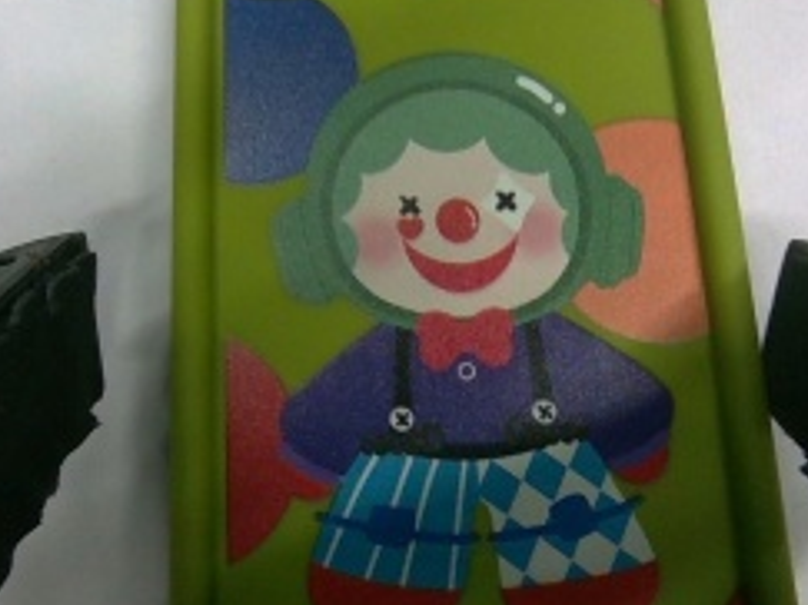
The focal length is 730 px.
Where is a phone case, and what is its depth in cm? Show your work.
Position in the image: (473, 450)
Edge pixels: (177, 242), (739, 242)
Apparent span = 739 - 177 = 562 px
True span ≈ 7.5 cm
Distance = focal length × true span / apparent span = 730 × 7.5 / 562 = 9.7 cm
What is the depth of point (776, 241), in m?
0.104
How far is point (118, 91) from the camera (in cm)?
11.5
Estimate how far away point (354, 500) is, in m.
0.091
